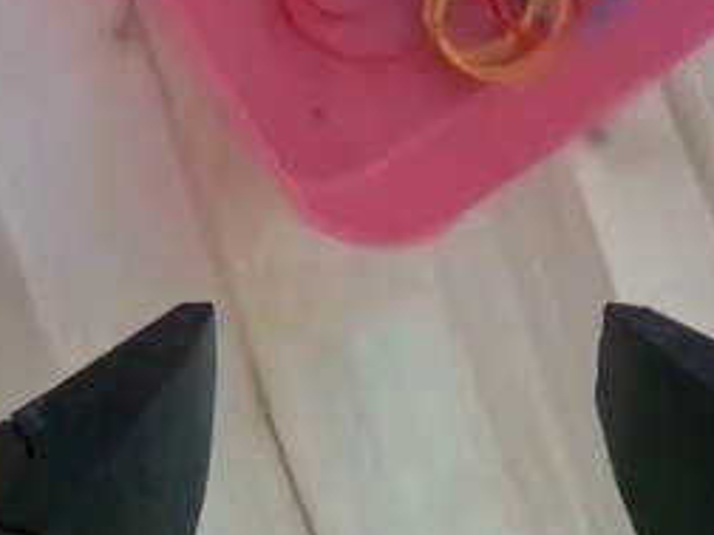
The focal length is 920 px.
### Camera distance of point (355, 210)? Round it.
Roughly 22 cm.

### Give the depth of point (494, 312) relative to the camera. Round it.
Roughly 23 cm.

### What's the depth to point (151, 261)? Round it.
Roughly 21 cm.

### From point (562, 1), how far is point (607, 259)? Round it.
Roughly 7 cm.

